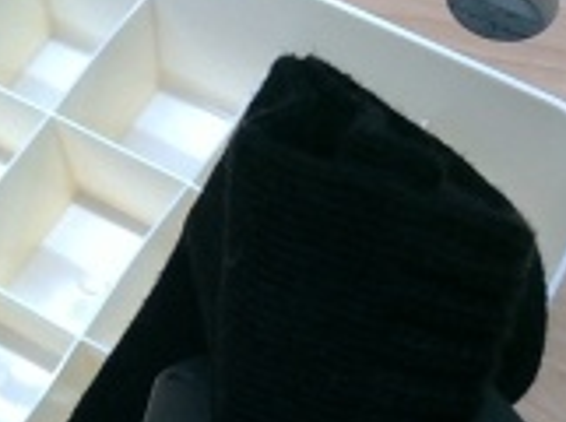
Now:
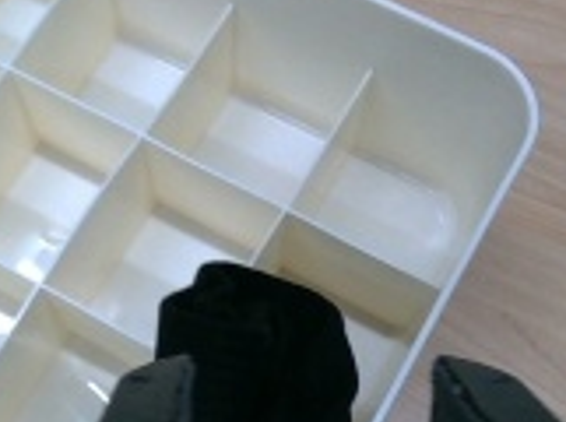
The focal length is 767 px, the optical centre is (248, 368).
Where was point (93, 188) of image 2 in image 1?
[135, 238]
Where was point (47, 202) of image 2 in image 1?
[83, 252]
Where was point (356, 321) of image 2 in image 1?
hidden
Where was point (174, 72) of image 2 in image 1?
[216, 121]
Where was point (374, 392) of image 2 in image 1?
out of view
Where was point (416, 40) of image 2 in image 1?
[477, 90]
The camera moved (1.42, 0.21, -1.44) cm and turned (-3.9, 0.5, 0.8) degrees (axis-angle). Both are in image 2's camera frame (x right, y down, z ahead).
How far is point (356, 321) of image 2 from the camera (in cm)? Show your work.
In image 1: hidden, so can't triangulate
Estimated depth ≈ 29.3 cm
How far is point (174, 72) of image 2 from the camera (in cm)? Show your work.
In image 1: (216, 121)
Lens distortion: small
Corrected for the turn = (216, 121) rotated by (3.9, -0.5, -0.8) degrees = (205, 62)
Shift in x = 205 − 174 = 31 px
Pixels from centre = 205 − 248 = -43 px
Depth = (focal length × move right − pixels from centre × move ahead) / shift = (767 × 1.42 − (-43) × (-1.44)) / 31 = (1089.14 − 61.92) / 31 = 1027.22 / 31 = 33.1 cm
